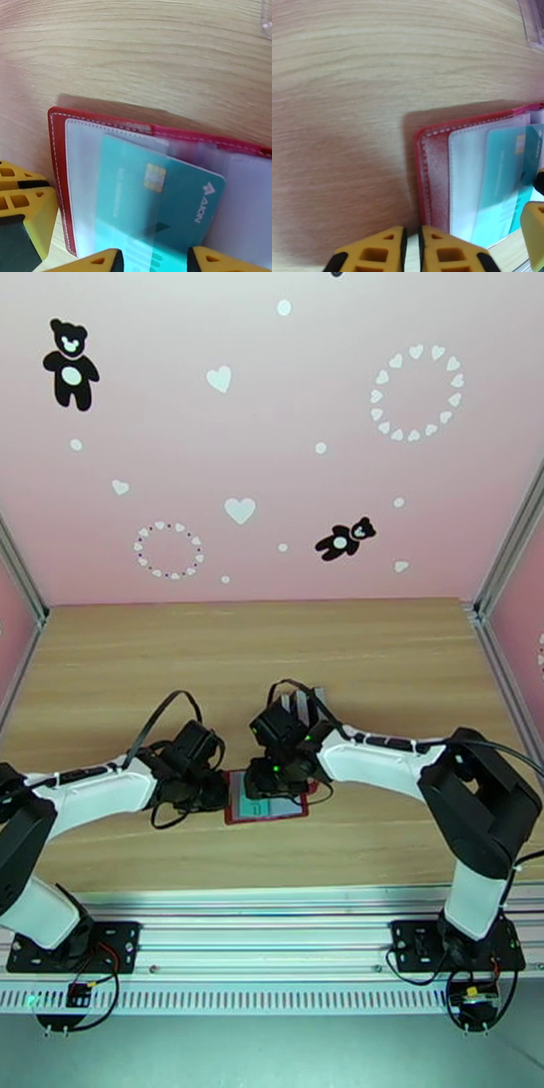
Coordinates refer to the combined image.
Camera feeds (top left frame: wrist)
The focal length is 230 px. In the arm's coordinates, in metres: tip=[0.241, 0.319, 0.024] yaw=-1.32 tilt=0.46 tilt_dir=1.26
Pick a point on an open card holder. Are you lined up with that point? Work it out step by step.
Open card holder: pixel (66, 191)
Where the gripper would land: (163, 247)
Offset right in the image ≈ -0.060 m
Offset up in the image ≈ 0.015 m
Image right, in the arm's axes = (cos(yaw), sin(yaw)) = (cos(-1.32), sin(-1.32)) = (0.248, -0.969)
Image up, in the arm's axes = (-sin(yaw), cos(yaw)) = (0.969, 0.248)
Move = offset right × image right + offset up × image up = -0.060 × (0.248, -0.969) + 0.015 × (0.969, 0.248) = (0.000, 0.062) m
New position = tip + move = (0.241, 0.319) + (0.000, 0.062) = (0.241, 0.381) m
Distance to move = √(0.000² + 0.062²) = 0.062 m
Lined up (within 0.02 m)? 0.062 ≥ 0.02, so no
